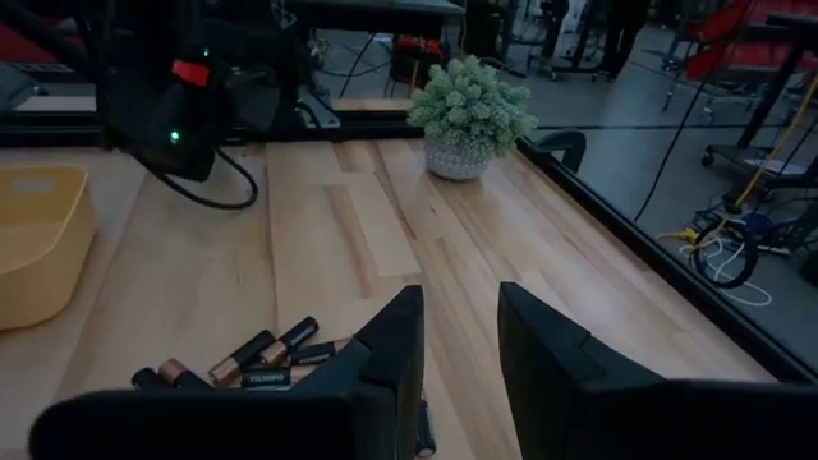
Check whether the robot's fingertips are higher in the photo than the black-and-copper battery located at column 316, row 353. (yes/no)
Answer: Yes.
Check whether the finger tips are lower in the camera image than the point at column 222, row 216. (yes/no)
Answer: Yes.
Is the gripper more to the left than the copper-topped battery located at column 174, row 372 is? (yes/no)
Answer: No.
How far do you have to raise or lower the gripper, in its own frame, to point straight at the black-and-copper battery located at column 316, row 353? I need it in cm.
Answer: Down: 13.3cm.
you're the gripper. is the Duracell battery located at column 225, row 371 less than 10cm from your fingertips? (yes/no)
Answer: No.
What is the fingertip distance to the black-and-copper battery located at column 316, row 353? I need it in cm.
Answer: Roughly 22.1cm.
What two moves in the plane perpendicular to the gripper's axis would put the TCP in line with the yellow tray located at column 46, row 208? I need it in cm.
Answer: Left: 34.9cm, then down: 5.8cm.
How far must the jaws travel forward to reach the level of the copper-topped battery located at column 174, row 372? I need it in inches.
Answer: Roughly 5.0in.
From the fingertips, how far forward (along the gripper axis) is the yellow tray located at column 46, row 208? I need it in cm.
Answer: Roughly 26.7cm.
